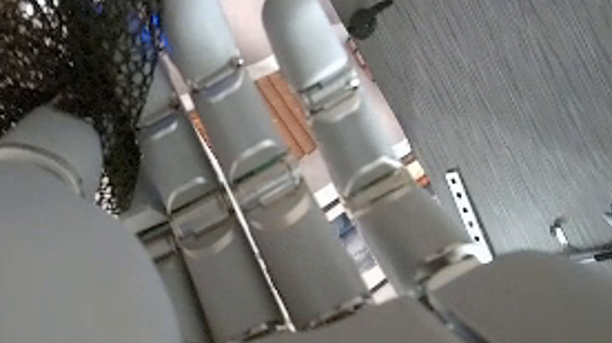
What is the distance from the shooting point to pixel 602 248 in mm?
1613

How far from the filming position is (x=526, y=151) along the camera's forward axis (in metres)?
1.639

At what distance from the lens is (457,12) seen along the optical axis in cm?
160.0

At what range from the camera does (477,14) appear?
1.579 metres

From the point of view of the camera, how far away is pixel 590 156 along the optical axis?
5.120 feet

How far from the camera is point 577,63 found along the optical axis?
1503mm

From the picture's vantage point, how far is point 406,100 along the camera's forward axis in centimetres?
176.9

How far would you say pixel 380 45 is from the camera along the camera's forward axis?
1.747m

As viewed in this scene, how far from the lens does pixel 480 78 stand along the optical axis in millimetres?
1633
